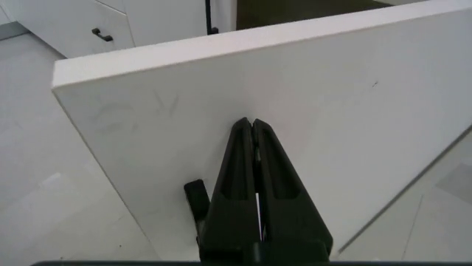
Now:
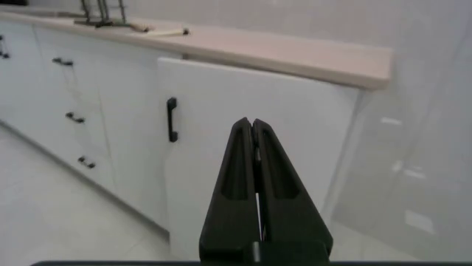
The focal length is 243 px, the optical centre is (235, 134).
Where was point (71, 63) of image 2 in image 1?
out of view
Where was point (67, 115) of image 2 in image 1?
[94, 31]
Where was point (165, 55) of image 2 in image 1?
out of view
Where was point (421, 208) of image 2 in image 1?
out of view
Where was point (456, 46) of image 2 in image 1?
out of view
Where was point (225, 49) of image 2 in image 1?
out of view
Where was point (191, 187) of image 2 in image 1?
hidden
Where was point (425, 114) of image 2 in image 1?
out of view
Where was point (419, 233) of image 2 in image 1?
out of view
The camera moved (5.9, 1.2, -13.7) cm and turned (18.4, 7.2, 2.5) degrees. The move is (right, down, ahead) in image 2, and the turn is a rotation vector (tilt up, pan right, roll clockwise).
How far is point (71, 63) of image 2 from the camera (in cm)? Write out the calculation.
Same point in image 1: out of view, so can't triangulate
Depth ≈ 94.7 cm
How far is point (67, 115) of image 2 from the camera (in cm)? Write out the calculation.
Same point in image 1: (94, 31)
Lens distortion: small
Without the rotation = (94, 31) rotated by (-18.4, -7.2, -2.5) degrees = (60, 117)
Shift in x = 60 − 67 = -7 px, too small to triangulate
Depth ≈ 114.3 cm
